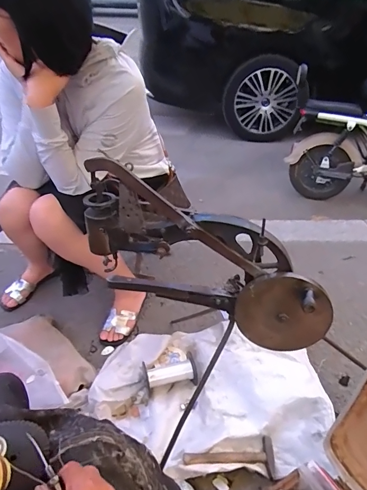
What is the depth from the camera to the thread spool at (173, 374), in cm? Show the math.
Edges: (145, 379), (196, 367)
Real size across the line of sight ≈ 14.7 cm
Size in pixels = √((196 - 145)² + (379 - 367)²) = 52 px
Focal length ≈ 370 px
Distance = focal length × real size / size in pixels = 370 × 14.7 / 52 = 104.6 cm
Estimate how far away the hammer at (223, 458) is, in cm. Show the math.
Edges: (183, 454), (275, 470)
Real size across the line of sight ≈ 22.0 cm
Size in pixels = √((275 - 183)² + (470 - 454)²) = 93 px
Distance = focal length × real size / size in pixels = 370 × 22.0 / 93 = 87.5 cm
